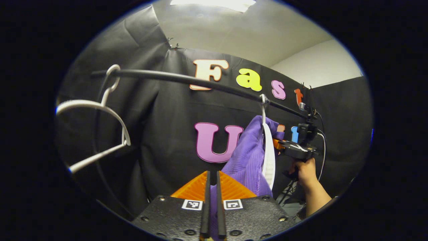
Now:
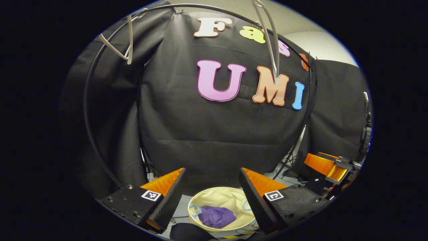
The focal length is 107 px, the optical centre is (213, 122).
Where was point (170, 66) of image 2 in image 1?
[169, 129]
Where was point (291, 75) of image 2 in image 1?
[287, 122]
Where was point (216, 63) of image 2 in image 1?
[214, 126]
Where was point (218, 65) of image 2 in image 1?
[216, 127]
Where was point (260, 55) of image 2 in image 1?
[256, 108]
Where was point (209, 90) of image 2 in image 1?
[208, 153]
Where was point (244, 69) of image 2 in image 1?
[241, 129]
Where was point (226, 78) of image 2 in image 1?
[224, 140]
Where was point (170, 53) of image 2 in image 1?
[167, 112]
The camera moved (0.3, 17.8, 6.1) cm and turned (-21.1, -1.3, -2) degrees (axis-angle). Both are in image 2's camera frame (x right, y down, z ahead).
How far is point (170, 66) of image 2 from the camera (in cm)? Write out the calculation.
Match in image 1: (169, 129)
Lens distortion: too large to triangulate
Depth ≈ 47.6 cm
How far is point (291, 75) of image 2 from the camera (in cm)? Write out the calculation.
Match in image 1: (287, 122)
Lens distortion: too large to triangulate
Depth ≈ 59.8 cm
